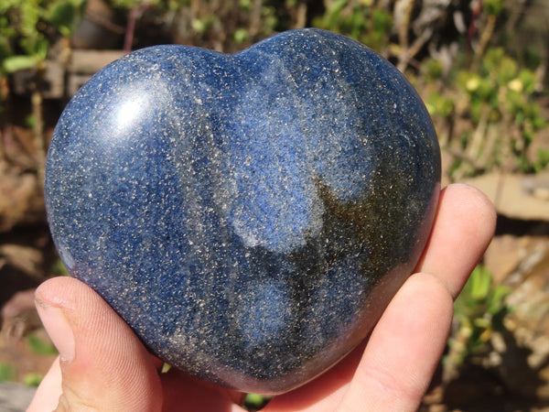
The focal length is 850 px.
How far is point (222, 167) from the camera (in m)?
0.199
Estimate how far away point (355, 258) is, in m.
0.206
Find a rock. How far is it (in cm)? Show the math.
Pixel: (246, 200)
Edge pixels: (48, 208), (438, 189)
Size in pixels = sqrt((438 - 48)**2 + (208 - 189)**2) = 390 px
Physical size ~ 9.3 cm
Distance from the camera = focal length * physical size / size in pixels = 850 * 9.3 / 390 = 20.3 cm
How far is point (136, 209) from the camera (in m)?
0.196
